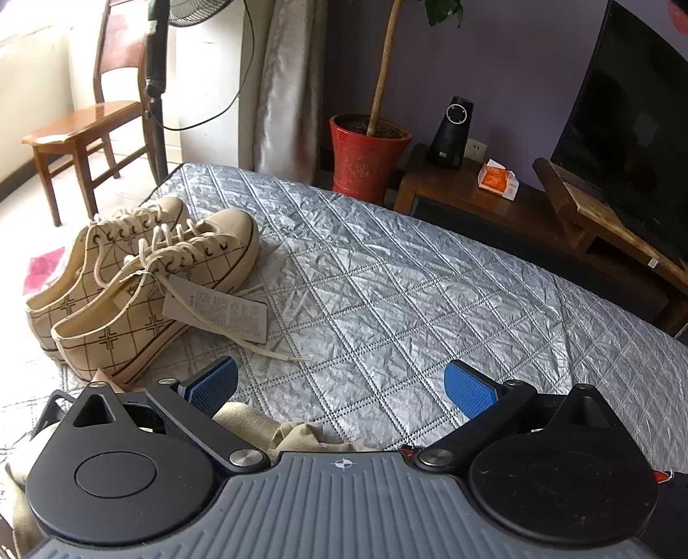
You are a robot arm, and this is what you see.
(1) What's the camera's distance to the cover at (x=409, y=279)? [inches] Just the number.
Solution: 15.9
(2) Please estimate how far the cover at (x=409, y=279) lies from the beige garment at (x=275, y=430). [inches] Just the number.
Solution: 10.7
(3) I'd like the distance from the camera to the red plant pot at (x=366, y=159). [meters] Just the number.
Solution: 0.886
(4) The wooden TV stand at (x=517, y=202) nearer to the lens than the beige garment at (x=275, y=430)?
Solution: No.
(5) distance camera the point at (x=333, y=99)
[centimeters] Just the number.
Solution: 113.8
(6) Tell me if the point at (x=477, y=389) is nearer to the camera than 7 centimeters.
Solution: No.
